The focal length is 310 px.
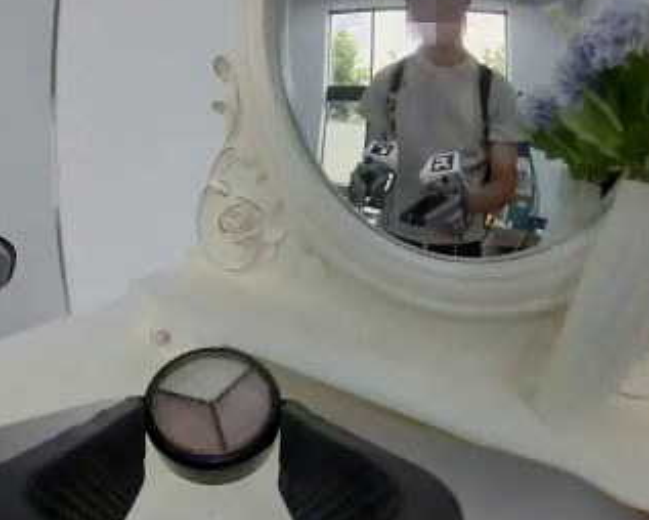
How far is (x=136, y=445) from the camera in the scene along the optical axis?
0.246ft

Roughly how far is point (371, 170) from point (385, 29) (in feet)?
0.563

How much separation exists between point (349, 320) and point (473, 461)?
21.9 centimetres

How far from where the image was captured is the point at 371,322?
1.262 ft

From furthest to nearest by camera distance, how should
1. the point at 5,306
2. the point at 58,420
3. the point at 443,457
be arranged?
the point at 5,306 → the point at 443,457 → the point at 58,420

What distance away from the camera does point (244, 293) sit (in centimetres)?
42.6

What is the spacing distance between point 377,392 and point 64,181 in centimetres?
111.0

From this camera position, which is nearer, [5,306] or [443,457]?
[443,457]

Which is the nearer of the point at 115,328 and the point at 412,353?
the point at 412,353

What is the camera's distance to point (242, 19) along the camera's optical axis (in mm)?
330

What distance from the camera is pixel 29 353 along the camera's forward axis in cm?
29.1

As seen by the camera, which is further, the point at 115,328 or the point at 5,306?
the point at 5,306

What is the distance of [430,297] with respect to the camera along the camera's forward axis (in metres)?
0.347

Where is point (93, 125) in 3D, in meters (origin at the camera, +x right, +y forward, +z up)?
(-0.607, 0.639, 0.380)

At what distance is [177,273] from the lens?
44.7 centimetres

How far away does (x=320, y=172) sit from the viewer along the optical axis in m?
0.387

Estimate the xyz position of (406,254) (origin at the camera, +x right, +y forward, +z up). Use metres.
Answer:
(0.092, 0.360, 0.005)

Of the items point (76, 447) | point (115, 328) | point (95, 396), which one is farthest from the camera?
point (115, 328)

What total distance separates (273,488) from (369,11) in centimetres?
52.4

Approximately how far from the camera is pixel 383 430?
348mm

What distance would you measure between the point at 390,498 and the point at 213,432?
6.0 cm

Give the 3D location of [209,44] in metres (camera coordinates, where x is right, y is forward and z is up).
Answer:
(-0.168, 0.430, 0.368)

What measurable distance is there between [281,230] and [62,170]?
93.9 centimetres
